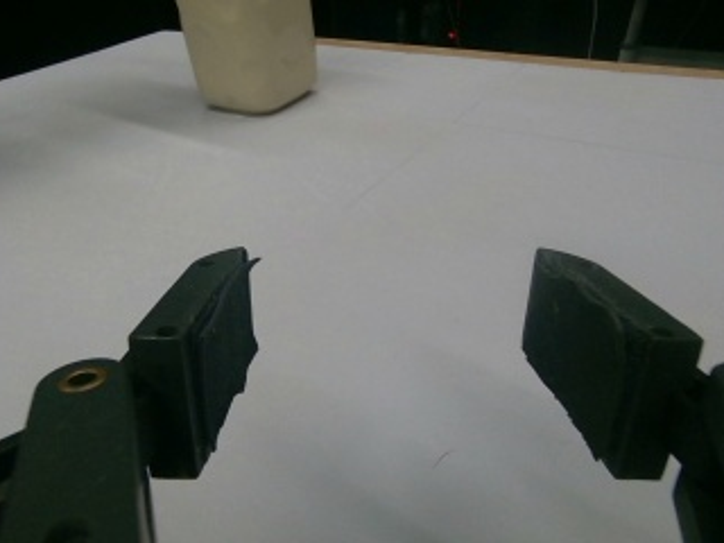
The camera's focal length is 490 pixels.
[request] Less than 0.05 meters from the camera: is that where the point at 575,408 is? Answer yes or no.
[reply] no
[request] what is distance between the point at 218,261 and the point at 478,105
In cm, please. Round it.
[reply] ~32 centimeters
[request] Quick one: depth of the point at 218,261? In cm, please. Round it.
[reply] It's 9 centimeters away.
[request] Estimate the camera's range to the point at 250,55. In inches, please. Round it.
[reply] The camera is 14 inches from the point at 250,55.
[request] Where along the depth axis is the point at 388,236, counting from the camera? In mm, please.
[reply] Depth: 236 millimeters.
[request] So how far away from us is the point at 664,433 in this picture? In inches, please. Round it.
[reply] Roughly 3 inches from the viewpoint.
